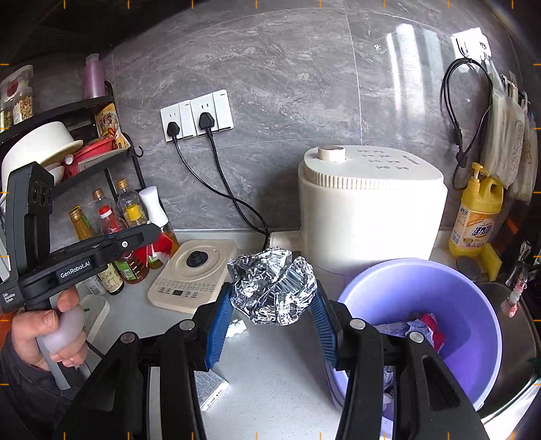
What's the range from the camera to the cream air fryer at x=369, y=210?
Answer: 193 millimeters
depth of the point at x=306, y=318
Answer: 345 millimeters
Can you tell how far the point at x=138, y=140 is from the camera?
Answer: 434 millimeters
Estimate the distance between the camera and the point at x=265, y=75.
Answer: 322 millimeters
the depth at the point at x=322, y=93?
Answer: 325 millimeters
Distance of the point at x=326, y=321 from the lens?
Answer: 83 millimeters
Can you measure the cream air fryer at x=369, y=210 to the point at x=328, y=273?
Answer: 100 millimeters
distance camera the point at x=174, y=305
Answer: 369 millimeters
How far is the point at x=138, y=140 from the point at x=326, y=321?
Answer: 587 millimeters
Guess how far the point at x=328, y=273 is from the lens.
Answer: 254 millimeters
